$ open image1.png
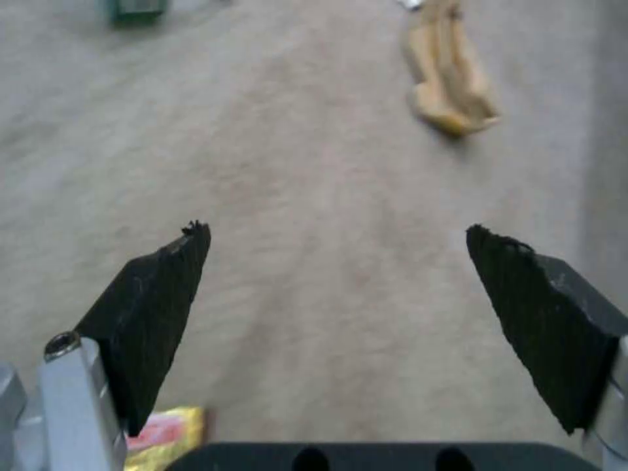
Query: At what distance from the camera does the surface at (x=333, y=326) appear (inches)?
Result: 10 inches
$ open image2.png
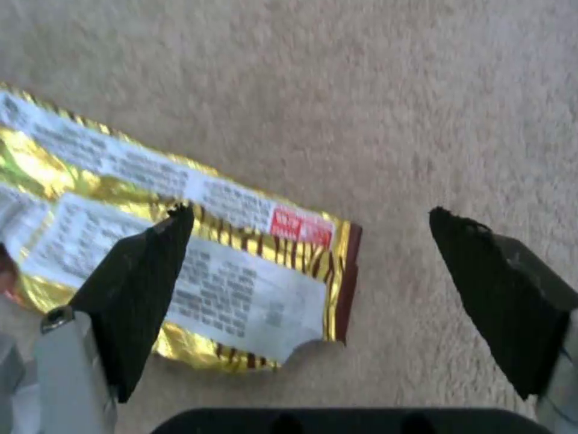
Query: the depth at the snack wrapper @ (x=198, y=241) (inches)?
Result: 5 inches
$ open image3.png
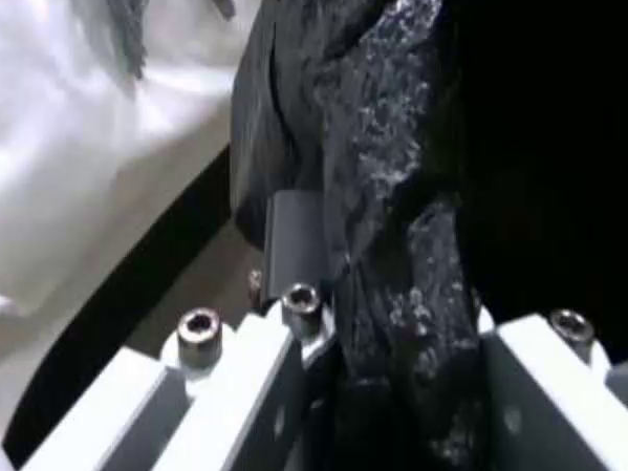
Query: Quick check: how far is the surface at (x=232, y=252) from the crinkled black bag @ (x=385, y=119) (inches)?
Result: 17 inches
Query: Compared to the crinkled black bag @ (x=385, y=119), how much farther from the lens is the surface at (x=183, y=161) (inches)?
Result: 11 inches
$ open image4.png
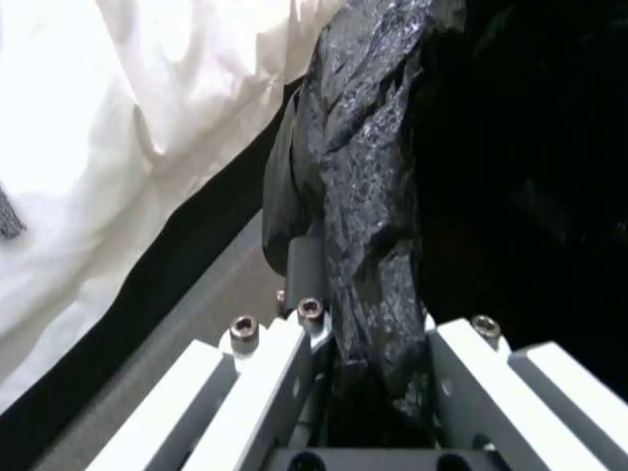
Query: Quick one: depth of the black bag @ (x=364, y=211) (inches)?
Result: 4 inches
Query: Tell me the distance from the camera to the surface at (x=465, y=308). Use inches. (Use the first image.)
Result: 12 inches
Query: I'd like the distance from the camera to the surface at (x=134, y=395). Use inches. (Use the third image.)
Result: 3 inches
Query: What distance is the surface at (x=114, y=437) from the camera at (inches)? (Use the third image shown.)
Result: 3 inches
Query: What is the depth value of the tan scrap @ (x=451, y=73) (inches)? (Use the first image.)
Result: 16 inches
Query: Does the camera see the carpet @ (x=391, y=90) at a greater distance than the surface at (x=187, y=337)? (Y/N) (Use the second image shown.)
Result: Y
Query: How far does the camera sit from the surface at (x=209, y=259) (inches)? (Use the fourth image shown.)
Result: 16 inches
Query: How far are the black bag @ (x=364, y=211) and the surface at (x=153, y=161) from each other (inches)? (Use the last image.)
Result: 10 inches
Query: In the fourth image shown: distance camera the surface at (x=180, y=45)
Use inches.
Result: 12 inches
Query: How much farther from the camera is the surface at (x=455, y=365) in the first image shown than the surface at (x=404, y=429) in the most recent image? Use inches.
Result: 8 inches
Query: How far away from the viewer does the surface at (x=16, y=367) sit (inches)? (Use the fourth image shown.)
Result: 8 inches
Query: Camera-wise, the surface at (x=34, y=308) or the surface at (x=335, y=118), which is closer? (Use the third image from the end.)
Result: the surface at (x=34, y=308)
